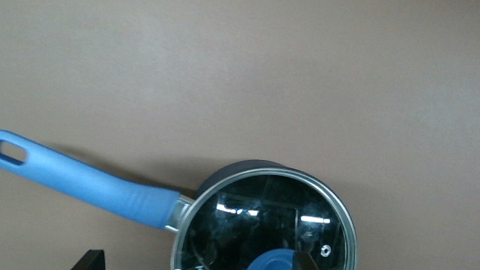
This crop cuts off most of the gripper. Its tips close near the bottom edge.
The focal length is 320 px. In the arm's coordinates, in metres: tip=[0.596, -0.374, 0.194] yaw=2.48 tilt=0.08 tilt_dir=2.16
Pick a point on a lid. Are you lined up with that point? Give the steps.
Lid: at (260, 211)
Going straight down, the gripper lands at: (198, 195)
Offset right in the image ≈ 0.058 m
Offset up in the image ≈ -0.024 m
Image right, in the arm's axes = (cos(yaw), sin(yaw)) = (cos(2.48), sin(2.48)) = (-0.789, 0.614)
Image up, in the arm's axes = (-sin(yaw), cos(yaw)) = (-0.614, -0.789)
Move = offset right × image right + offset up × image up = 0.058 × (-0.789, 0.614) + (-0.024) × (-0.614, -0.789) = (-0.031, 0.055) m
Target = tip + move = (0.596, -0.374) + (-0.031, 0.055) = (0.565, -0.319) m
Length of the move = √((-0.031)² + 0.055²) = 0.063 m
Lined up (within 0.02 m)? 0.063 ≥ 0.02, so no
